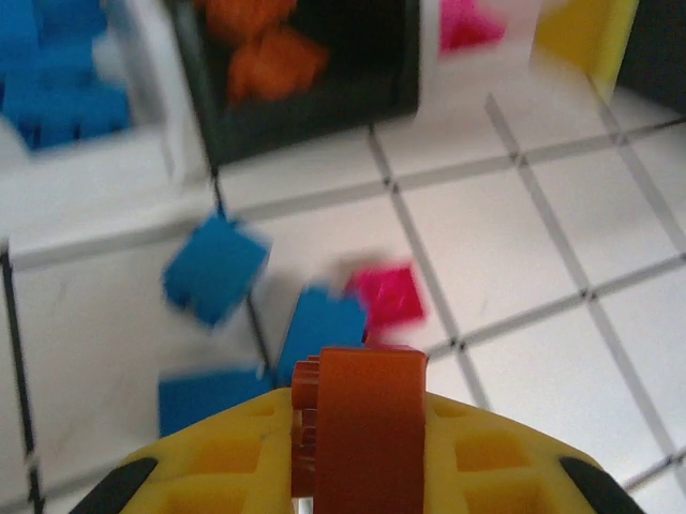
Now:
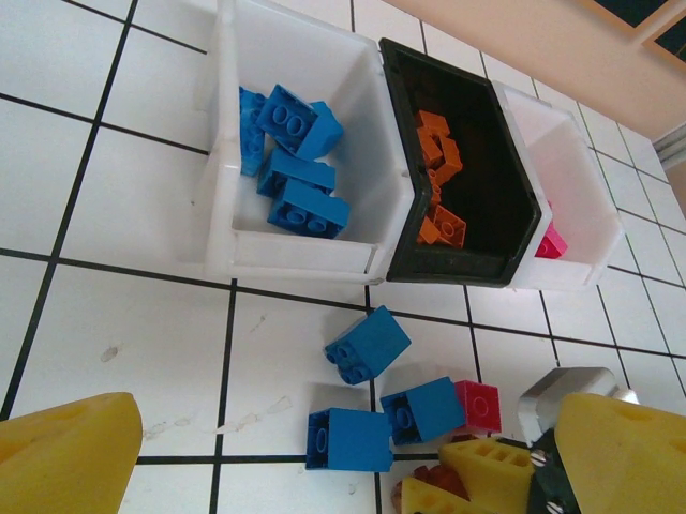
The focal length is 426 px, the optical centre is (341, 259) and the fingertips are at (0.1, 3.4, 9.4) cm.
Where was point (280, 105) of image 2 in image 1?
out of view
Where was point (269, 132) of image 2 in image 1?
out of view
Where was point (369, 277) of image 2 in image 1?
[180, 177]
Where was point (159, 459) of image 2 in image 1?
out of view
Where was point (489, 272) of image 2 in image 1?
[382, 100]
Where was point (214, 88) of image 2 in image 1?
out of view
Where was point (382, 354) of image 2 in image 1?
[222, 282]
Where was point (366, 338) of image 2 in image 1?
[196, 268]
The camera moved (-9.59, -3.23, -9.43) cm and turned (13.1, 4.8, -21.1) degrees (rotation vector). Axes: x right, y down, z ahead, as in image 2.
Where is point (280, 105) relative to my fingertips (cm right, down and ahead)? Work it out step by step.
Same point in image 1: out of view, so can't triangulate
Depth ≈ 28.7 cm
Right of the camera = (x - centre x) · depth / focal length = (280 - 341) · 28.7 / 426 = -4.1 cm
Down from the camera = (y - centre y) · depth / focal length = (105 - 259) · 28.7 / 426 = -10.4 cm
From the fingertips = (right, down, depth) - fingertips = (-4.1, -10.4, 28.7) - (0.1, 3.4, 9.4) = (-4.2, -13.8, 19.3) cm
Is that point where the fingertips would close? no
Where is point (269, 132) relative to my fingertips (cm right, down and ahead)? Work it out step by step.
Same point in image 1: out of view, so can't triangulate
Depth ≈ 29.2 cm
Right of the camera = (x - centre x) · depth / focal length = (269 - 341) · 29.2 / 426 = -4.9 cm
Down from the camera = (y - centre y) · depth / focal length = (132 - 259) · 29.2 / 426 = -8.7 cm
From the fingertips = (right, down, depth) - fingertips = (-4.9, -8.7, 29.2) - (0.1, 3.4, 9.4) = (-5.0, -12.1, 19.8) cm
Is that point where the fingertips would close? no
